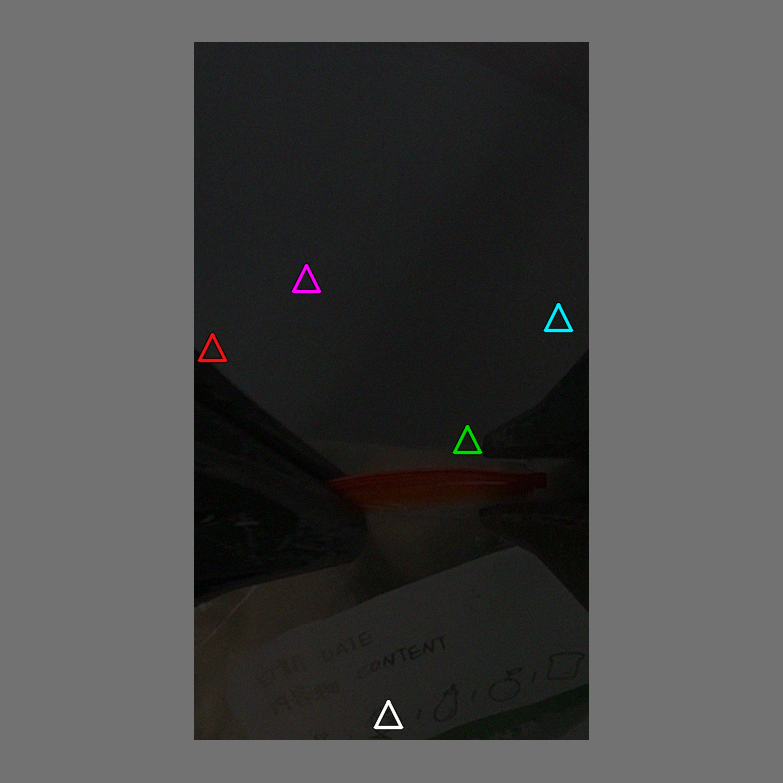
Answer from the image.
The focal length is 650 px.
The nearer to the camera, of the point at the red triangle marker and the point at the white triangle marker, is the point at the white triangle marker.
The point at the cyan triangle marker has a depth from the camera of 51 centimetres.
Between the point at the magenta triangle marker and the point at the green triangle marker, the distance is 17 centimetres.
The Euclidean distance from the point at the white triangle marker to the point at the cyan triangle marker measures 40 centimetres.
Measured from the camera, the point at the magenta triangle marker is 49 centimetres away.
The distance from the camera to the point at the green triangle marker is 43 centimetres.
